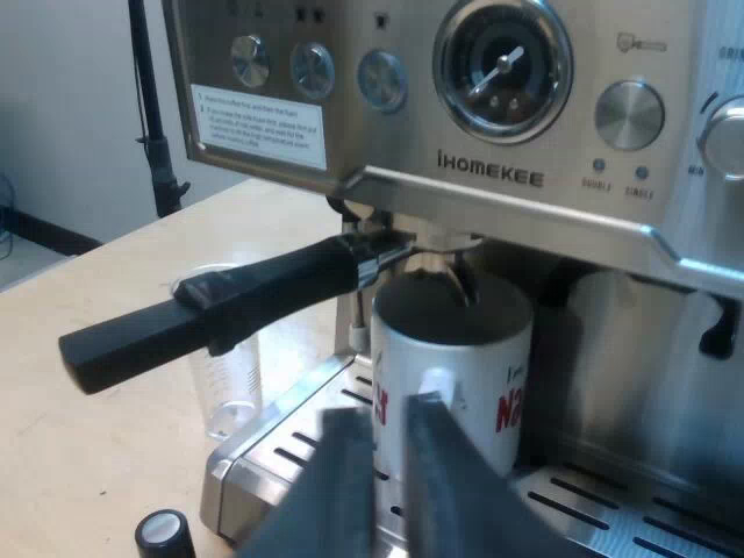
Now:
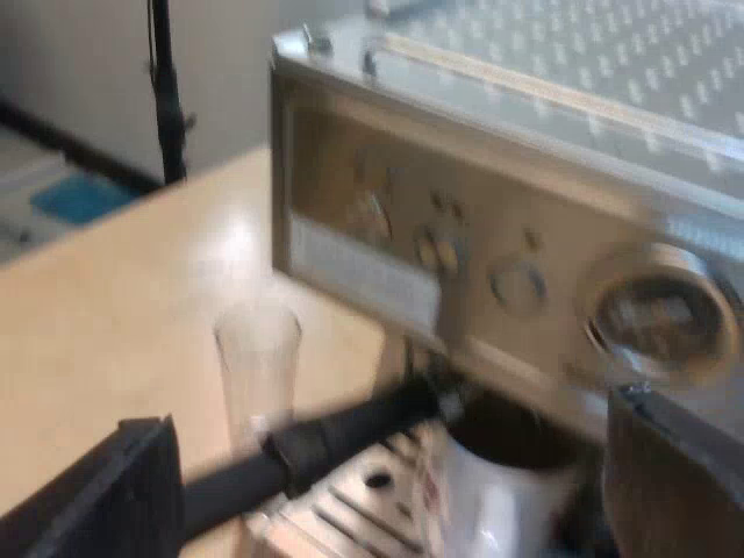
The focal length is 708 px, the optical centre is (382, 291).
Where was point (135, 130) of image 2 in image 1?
hidden
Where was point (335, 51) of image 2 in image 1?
out of view
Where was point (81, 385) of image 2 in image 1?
[68, 384]
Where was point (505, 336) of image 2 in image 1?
[389, 146]
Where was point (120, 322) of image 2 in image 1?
hidden
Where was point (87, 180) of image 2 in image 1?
hidden
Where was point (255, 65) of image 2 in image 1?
hidden
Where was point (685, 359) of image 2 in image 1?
[535, 106]
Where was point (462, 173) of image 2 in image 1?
out of view
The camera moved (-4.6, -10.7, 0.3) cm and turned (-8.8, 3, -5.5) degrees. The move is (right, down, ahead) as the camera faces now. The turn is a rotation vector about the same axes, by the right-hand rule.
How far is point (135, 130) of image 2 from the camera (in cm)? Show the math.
Match in image 1: hidden, so can't triangulate
Depth ≈ 173.1 cm
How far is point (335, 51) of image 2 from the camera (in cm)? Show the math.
Match in image 1: out of view, so can't triangulate
Depth ≈ 24.3 cm
